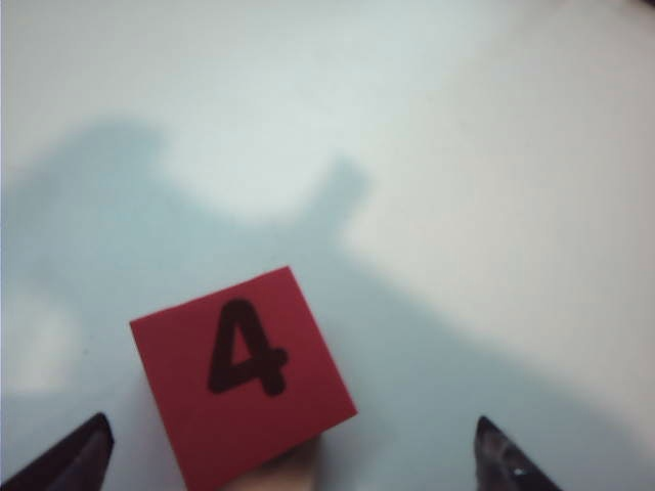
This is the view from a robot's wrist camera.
- If the end effector travels 2 inches straight along where it's pointed, does it stop short of the red cube? Format: JSON
- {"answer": false}
- If the gripper were to line up with the red cube, would it shift left or right? Format: JSON
- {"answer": "left"}
